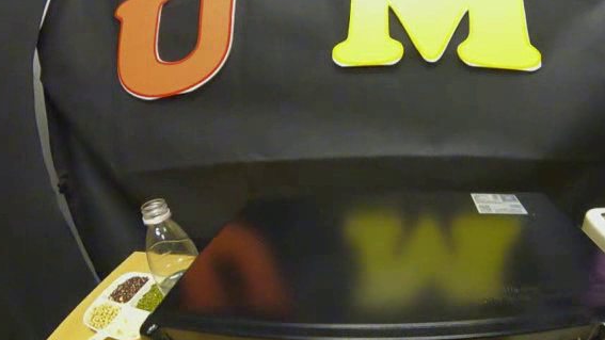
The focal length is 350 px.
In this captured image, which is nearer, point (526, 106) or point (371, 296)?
point (371, 296)

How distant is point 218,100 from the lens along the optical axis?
1.845 ft

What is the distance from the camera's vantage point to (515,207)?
0.807 ft

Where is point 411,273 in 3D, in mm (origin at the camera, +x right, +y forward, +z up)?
(61, 179, -67)

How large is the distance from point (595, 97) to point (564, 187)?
19.0cm

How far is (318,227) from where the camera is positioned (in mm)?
255

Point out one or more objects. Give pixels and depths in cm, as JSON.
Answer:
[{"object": "big shiny black oven", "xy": [402, 292], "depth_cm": 16.2}]

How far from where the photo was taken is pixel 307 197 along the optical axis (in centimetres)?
31.9

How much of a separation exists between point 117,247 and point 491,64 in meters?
0.87

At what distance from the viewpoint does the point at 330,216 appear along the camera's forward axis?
0.892 feet

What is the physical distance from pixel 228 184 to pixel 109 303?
307 millimetres

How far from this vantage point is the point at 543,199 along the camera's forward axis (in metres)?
0.26

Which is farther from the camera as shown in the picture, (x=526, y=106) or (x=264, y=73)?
(x=264, y=73)

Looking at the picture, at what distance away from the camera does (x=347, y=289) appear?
6.85 inches

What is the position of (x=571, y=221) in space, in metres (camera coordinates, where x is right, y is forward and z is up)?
(0.211, 0.206, -0.037)

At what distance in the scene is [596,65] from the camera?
385 mm

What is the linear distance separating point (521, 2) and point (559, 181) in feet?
1.17

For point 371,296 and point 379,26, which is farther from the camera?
point 379,26
